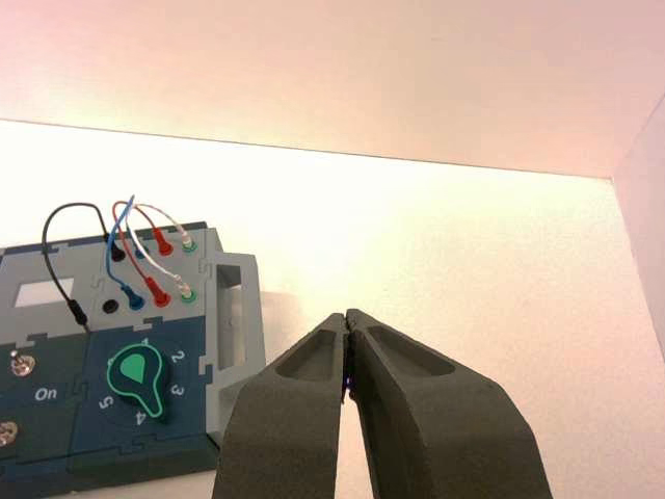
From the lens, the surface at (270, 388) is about 8.2 centimeters away.
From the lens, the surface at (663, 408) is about 41.8 centimeters away.
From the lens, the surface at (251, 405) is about 7.6 centimeters away.
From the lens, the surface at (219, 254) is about 42.0 centimeters away.
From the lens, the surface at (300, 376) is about 8.9 centimeters away.
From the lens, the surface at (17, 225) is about 56.0 centimeters away.
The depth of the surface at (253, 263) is 41.8 centimeters.
